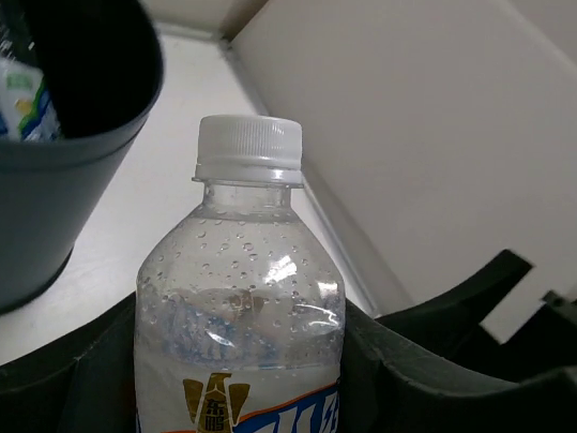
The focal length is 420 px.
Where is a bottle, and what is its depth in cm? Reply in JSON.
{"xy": [240, 320], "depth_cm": 9.8}
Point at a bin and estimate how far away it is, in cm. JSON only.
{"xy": [2, 208], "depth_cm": 24.5}
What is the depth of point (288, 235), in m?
0.114
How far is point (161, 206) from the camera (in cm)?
57.3
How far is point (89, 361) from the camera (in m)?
0.090
